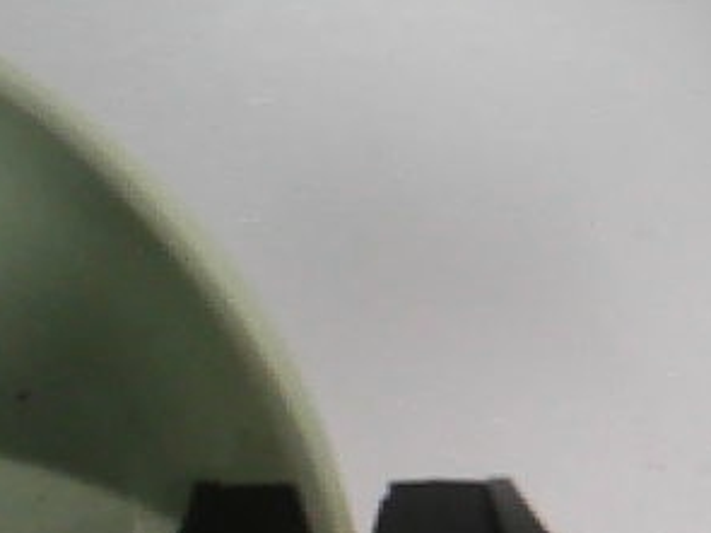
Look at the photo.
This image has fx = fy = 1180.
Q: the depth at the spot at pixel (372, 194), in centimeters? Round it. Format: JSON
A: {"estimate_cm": 26}
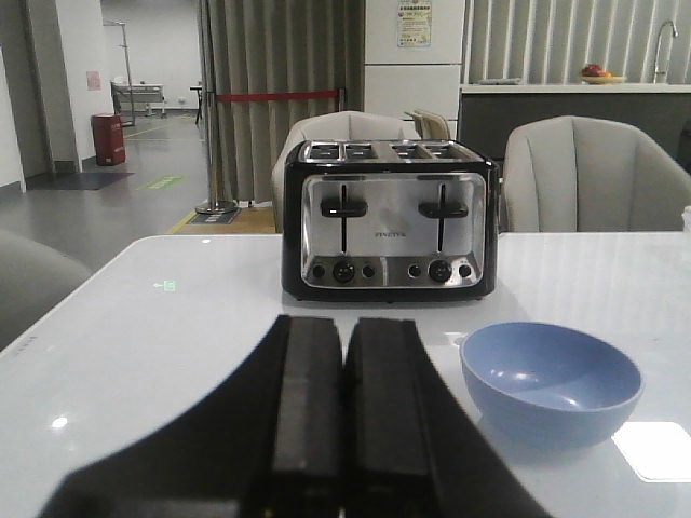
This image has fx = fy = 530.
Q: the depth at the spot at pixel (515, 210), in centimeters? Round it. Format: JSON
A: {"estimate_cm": 129}
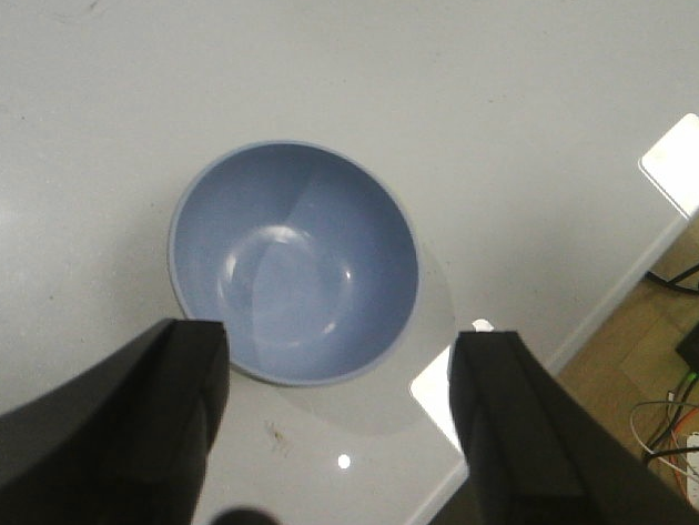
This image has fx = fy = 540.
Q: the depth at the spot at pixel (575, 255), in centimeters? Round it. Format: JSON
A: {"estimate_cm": 39}
